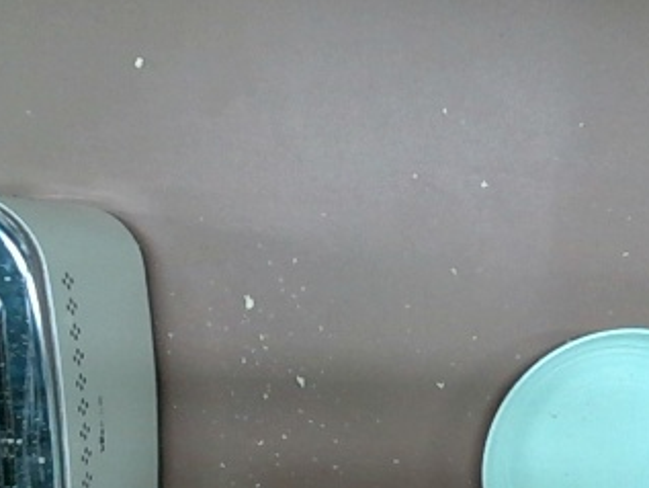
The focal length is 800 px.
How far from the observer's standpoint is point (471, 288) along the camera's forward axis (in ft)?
1.791

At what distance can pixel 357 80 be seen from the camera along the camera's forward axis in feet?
1.810

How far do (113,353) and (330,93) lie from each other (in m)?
0.225

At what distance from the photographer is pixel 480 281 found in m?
0.545

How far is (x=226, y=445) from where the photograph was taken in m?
0.560

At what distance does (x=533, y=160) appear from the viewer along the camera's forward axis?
0.542 meters

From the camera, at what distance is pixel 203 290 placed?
560 mm

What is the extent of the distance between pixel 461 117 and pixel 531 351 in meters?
0.168

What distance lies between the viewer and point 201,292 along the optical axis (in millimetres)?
561

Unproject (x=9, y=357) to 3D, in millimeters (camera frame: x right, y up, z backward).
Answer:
(-149, -55, -384)

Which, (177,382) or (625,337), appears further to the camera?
(177,382)

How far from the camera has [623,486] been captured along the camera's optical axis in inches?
20.97

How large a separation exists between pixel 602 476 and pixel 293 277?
25.9 centimetres

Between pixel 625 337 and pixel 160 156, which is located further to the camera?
pixel 160 156

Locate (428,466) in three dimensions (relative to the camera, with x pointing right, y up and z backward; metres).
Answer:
(0.074, -0.158, -0.549)

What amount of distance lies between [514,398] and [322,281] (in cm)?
15.5

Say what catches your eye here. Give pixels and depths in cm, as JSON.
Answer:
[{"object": "mint-green plate", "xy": [627, 470], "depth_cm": 53.2}, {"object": "toaster", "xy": [37, 427], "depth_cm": 38.4}]
